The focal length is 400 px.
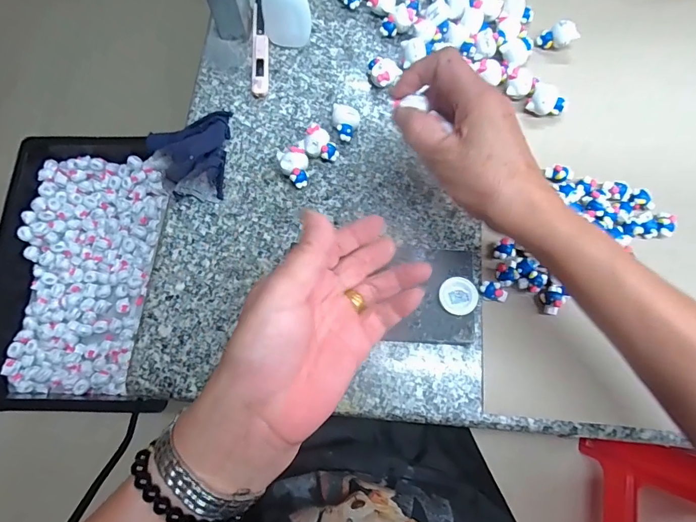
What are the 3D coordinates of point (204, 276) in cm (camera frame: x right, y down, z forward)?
(-12.3, 1.4, 34.1)

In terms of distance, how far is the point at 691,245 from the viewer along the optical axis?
1.139 feet

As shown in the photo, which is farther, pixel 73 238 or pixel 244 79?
pixel 73 238

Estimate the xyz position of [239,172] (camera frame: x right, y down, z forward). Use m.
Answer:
(-0.100, -0.081, 0.368)

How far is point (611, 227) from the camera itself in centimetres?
33.3

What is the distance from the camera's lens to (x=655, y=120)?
383 millimetres

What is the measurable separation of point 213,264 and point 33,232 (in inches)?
20.84

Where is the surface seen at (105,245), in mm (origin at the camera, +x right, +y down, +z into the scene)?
(-420, -27, 693)

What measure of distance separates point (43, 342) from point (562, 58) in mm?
826

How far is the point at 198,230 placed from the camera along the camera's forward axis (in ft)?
1.156

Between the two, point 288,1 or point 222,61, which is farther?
point 222,61

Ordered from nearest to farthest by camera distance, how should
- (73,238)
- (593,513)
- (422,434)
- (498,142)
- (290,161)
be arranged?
1. (498,142)
2. (290,161)
3. (422,434)
4. (73,238)
5. (593,513)

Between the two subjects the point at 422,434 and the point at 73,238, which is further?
the point at 73,238

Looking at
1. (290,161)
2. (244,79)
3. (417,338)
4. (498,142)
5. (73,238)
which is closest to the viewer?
(498,142)

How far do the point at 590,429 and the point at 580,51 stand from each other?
1.163 ft

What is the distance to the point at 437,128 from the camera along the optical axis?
0.258m

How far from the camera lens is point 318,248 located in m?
0.223

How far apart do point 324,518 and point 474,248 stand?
23.2 cm

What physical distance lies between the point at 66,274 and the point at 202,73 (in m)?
0.493

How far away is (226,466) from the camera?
0.200 metres

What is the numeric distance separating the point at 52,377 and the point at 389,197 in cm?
61.8

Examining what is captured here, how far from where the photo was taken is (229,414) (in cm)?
19.5

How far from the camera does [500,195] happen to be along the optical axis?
0.790 ft
